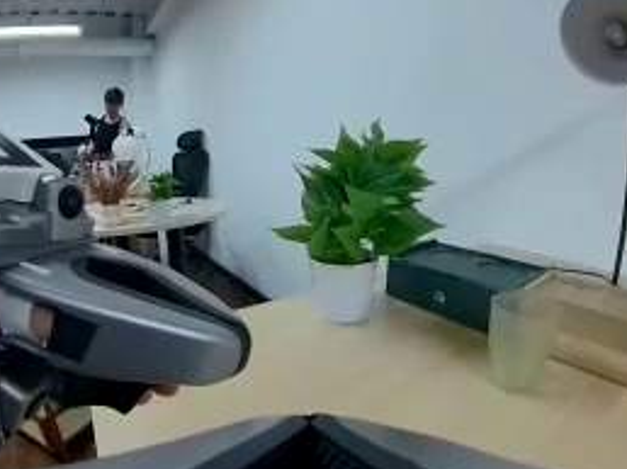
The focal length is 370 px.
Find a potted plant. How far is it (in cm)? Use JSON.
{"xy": [363, 212], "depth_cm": 43.4}
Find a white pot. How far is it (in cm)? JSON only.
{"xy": [346, 290], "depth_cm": 51.6}
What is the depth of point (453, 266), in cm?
56.5
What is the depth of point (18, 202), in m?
0.15
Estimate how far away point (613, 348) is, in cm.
34.5
